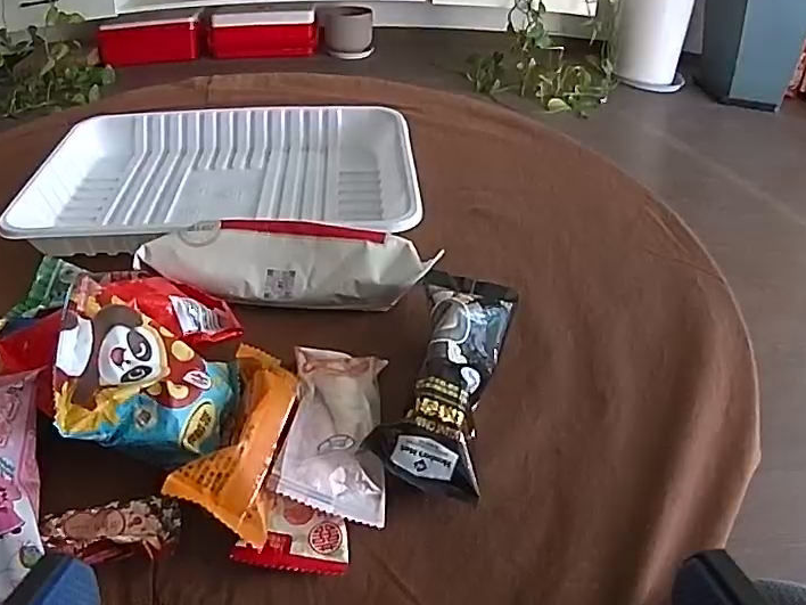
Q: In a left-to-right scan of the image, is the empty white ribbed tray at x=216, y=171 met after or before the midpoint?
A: Before
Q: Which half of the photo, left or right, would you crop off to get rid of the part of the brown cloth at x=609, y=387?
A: Right
